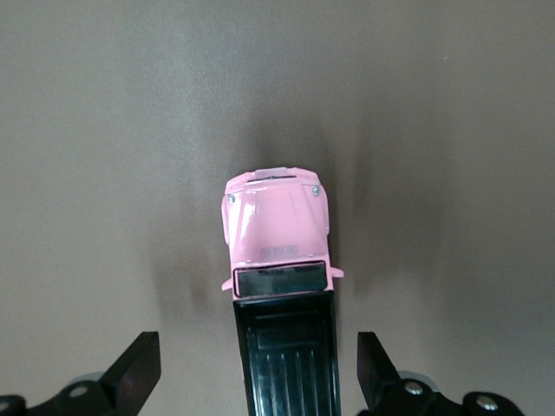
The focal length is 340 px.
Estimate how far from the lens point 256,23 is. Report lengths in meters. About 0.167 m
Can you tell how far point 52,72 is from the camera? Report lengths in meters. About 0.169 m
Can you tell how far point 58,123 is from the camera? Report lengths in meters. About 0.173 m
Guess how far point 456,216 is from the lens. Report lengths in meters. About 0.188 m
